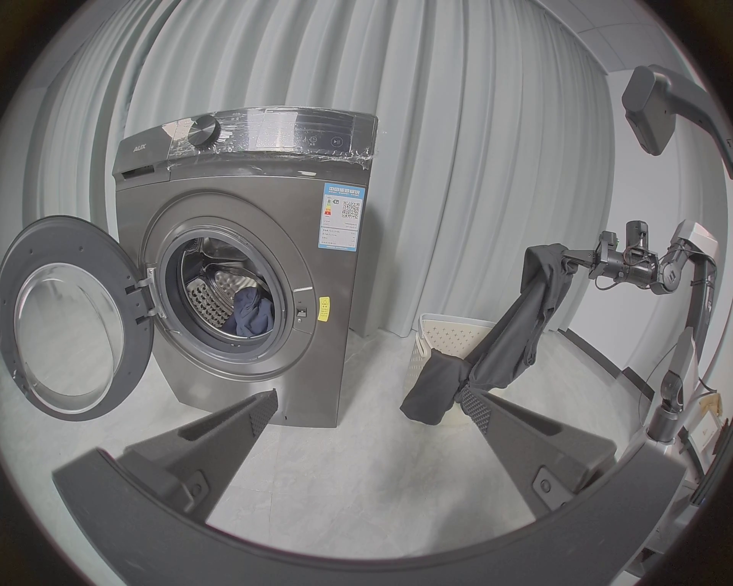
Measured from the camera, is pixel (313,412) farther than pixel (375,263)? Yes or no?
No.
Measured from the camera, is pixel (328,377) farther than pixel (389,274)? Yes or no?
No.
Measured from the camera, is pixel (378,262) farther than pixel (399,320)? Yes or no?
No.
From this vantage point, how far off is pixel (538,209) (millimetres)?
~887 mm.
How far from pixel (399,320) is pixel (328,377) (millimetres)?
~718 mm.
If I drew a straight line from pixel (378,262) to pixel (375,263), how long would it be (millimetres)?
~16 mm.
Taking depth into account, what's the distance between pixel (389,274) and pixel (538,209) (millimetres)?
~992 mm.
